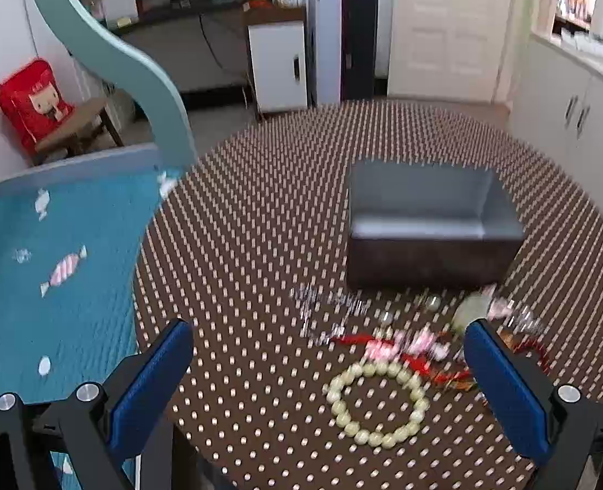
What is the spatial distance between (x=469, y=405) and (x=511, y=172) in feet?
1.066

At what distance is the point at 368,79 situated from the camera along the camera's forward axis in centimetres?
166.8

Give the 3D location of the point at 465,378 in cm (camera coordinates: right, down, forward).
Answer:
(12.3, 10.4, 22.0)

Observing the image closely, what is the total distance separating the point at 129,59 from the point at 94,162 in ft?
1.167

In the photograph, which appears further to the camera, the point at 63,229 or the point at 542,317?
the point at 63,229

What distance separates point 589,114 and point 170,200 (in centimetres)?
117.1

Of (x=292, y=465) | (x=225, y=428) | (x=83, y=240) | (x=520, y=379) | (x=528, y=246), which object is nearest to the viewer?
(x=520, y=379)

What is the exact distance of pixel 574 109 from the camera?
772 mm

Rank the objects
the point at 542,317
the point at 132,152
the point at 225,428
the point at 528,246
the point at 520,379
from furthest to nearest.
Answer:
the point at 132,152, the point at 528,246, the point at 542,317, the point at 225,428, the point at 520,379

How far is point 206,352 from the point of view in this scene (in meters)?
0.257

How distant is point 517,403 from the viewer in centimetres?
6.7

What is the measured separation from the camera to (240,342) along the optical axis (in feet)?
0.871

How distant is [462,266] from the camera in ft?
0.809

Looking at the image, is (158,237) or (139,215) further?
(139,215)

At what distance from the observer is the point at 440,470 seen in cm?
17.8

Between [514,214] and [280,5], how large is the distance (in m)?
1.491

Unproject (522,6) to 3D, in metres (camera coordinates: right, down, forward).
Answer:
(1.451, -1.593, 1.441)

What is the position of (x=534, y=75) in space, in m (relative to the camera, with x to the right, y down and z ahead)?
(0.891, -0.652, 0.941)

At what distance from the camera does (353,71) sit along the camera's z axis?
162.8 centimetres

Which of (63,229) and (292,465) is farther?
(63,229)

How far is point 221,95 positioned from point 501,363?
93.68 inches

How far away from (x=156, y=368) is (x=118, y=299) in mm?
637

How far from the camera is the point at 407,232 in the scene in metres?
0.232
